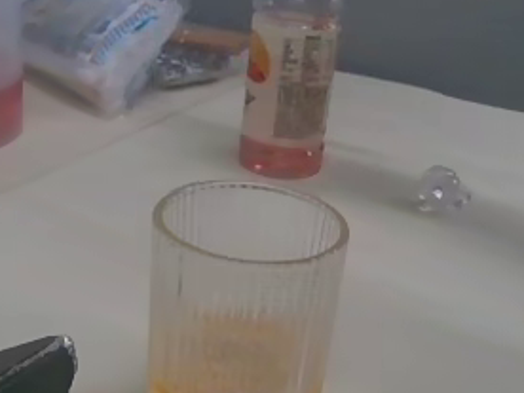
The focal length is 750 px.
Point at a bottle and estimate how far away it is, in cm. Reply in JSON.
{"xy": [295, 25], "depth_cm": 48.6}
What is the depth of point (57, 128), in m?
0.558
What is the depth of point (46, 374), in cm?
8.9
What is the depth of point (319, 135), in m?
0.528
